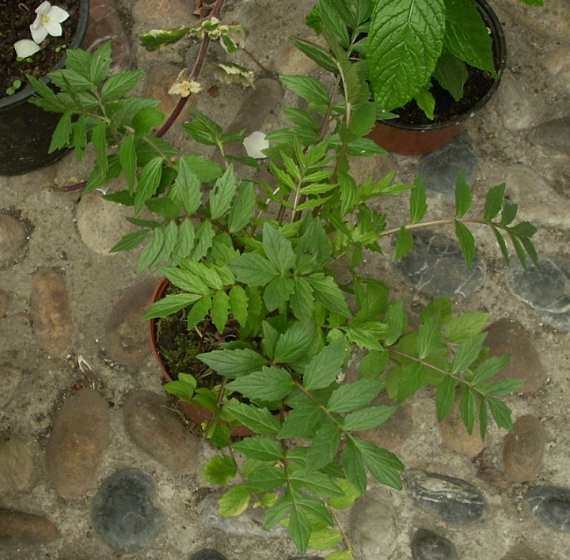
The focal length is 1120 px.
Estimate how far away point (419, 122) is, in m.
1.063
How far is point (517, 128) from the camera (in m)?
1.131
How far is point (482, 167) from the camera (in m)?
1.125
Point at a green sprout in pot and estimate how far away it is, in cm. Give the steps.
Position in the image: (289, 283)
Endpoints: (107, 46), (400, 485)
Size in pixels = √((400 − 107)² + (485 − 46)²) = 528 px
True size ≈ 39.8 cm
Depth = focal length × true size ÷ size in pixels = 1120 × 39.8 ÷ 528 = 84.4 cm
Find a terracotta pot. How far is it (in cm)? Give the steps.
Position in the image: (184, 406)
Endpoints: (153, 293), (235, 436)
Size in pixels = √((235 − 153)² + (436 − 293)²) = 165 px
True size ≈ 14.8 cm
Depth = focal length × true size ÷ size in pixels = 1120 × 14.8 ÷ 165 = 100.5 cm
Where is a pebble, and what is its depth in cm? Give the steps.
Position in the image: (77, 444)
Endpoints: (64, 497), (90, 390)
Size in pixels = √((90 − 64)² + (497 − 390)²) = 110 px
True size ≈ 10.5 cm
Depth = focal length × true size ÷ size in pixels = 1120 × 10.5 ÷ 110 = 106.9 cm
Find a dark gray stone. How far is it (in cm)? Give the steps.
Position in the image: (441, 267)
Endpoints: (409, 253), (480, 286)
Size in pixels = √((480 − 409)² + (286 − 253)²) = 78 px
True size ≈ 7.7 cm
Depth = focal length × true size ÷ size in pixels = 1120 × 7.7 ÷ 78 = 110.6 cm
